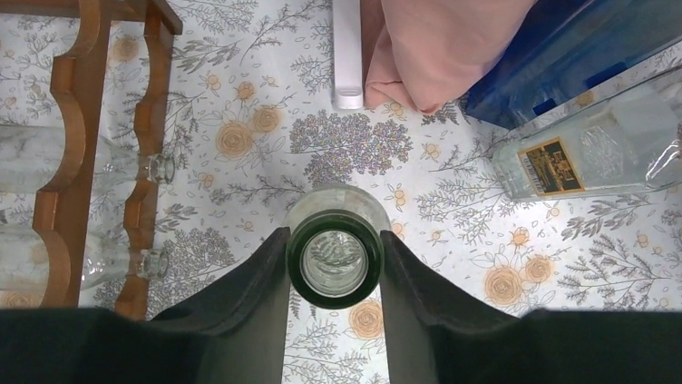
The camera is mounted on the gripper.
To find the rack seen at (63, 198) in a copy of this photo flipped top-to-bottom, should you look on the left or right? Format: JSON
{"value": "left"}
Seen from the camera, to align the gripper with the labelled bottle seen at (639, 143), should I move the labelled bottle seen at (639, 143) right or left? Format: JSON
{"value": "left"}
